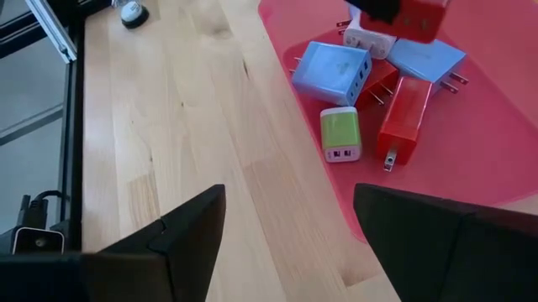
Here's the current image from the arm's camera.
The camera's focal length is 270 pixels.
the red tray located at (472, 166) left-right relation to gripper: Right
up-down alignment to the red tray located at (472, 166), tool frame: 3.4 cm down
